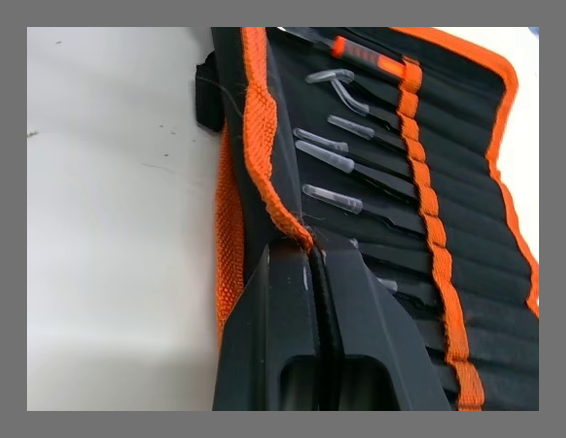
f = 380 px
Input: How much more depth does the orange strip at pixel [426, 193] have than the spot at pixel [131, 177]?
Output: 57 millimetres
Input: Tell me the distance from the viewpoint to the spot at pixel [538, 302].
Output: 174 millimetres
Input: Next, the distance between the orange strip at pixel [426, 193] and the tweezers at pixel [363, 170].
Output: 35 millimetres
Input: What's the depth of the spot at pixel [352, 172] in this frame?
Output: 161 millimetres
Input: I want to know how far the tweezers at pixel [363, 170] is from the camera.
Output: 162 millimetres
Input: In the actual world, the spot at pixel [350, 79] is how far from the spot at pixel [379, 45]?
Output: 32 millimetres
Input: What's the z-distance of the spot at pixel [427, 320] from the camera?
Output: 137 millimetres
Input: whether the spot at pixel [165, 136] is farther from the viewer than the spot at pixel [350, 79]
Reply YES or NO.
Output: NO
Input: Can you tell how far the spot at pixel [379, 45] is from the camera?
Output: 199 millimetres
